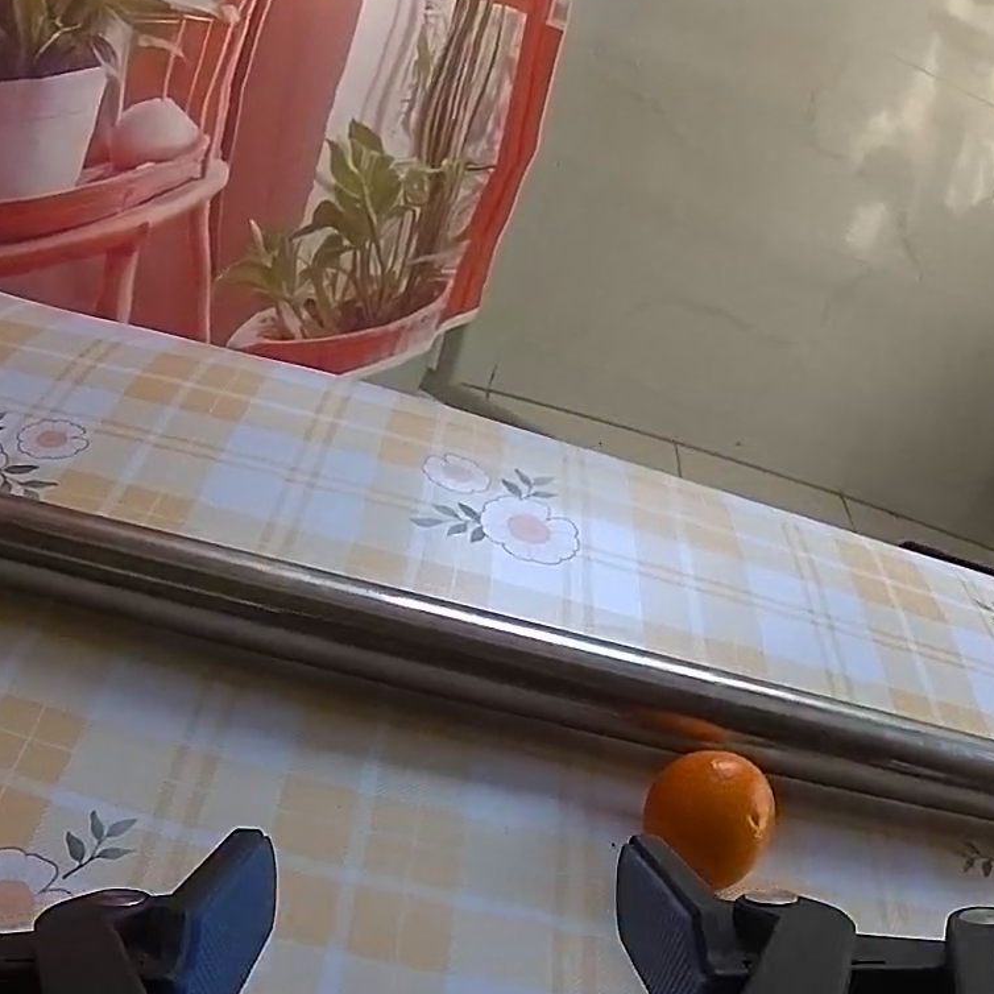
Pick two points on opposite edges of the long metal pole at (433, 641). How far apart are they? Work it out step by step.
Physical size ≈ 2.8 cm
Endpoints: (419, 698), (443, 602)
Apparent size = sqrt((443 - 419)^2 + (698 - 602)^2) = 99 px
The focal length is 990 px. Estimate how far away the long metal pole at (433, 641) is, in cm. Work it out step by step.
Depth = focal length * physical size / apparent size = 990 * 2.8 / 99 = 28.0 cm
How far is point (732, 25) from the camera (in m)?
1.049
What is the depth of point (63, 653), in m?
0.266
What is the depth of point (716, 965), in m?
0.098
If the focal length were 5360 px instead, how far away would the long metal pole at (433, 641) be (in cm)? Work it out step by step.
Depth = focal length * physical size / apparent size = 5360 * 2.8 / 99 = 151.6 cm
